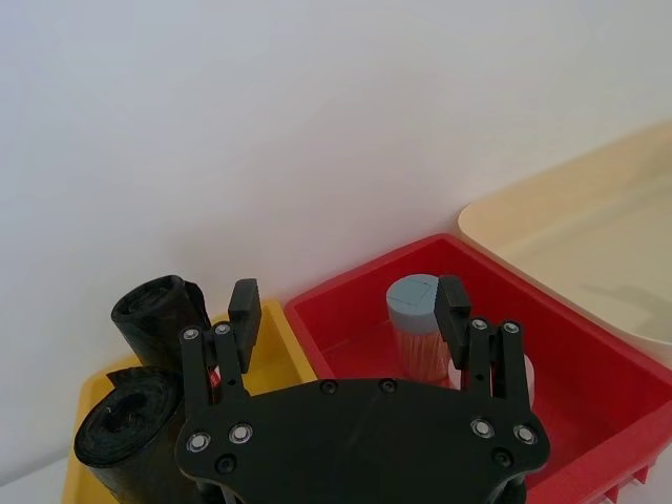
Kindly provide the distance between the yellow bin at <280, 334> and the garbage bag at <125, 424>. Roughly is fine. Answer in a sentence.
I'd say 18 centimetres.

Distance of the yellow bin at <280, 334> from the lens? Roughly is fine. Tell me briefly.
Approximately 35 centimetres.

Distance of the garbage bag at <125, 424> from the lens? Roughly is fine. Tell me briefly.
Estimated at 18 centimetres.

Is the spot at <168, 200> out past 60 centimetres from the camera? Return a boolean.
False

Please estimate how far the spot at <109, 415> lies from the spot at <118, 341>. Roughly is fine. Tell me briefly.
Estimated: 20 centimetres.

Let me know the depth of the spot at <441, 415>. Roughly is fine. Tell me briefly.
Roughly 11 centimetres.

